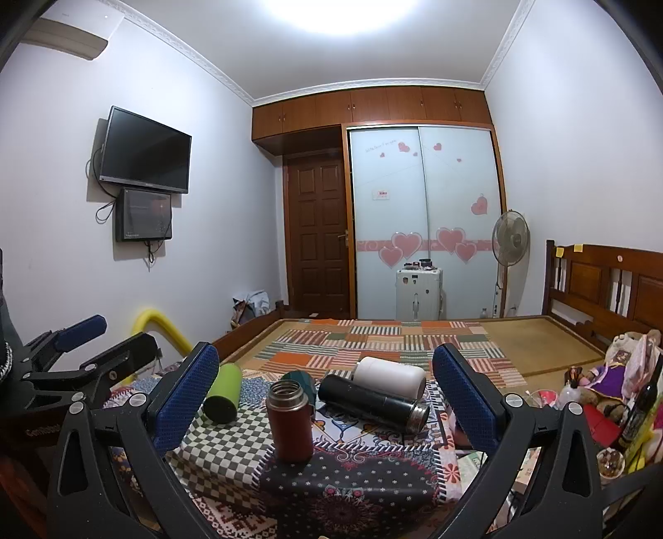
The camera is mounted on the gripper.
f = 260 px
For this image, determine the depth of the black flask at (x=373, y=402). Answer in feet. 1.3 feet
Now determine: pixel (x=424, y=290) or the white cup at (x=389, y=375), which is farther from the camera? pixel (x=424, y=290)
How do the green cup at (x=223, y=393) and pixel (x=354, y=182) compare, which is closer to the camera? the green cup at (x=223, y=393)
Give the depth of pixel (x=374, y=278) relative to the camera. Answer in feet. 7.8 feet
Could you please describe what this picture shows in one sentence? A robot's gripper jaws with blue pads are in front of several bottle-like containers on patterned cloth, in a room with a wall-mounted TV, a standing fan and a wardrobe decorated with pink hearts.
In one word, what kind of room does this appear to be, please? Bedroom
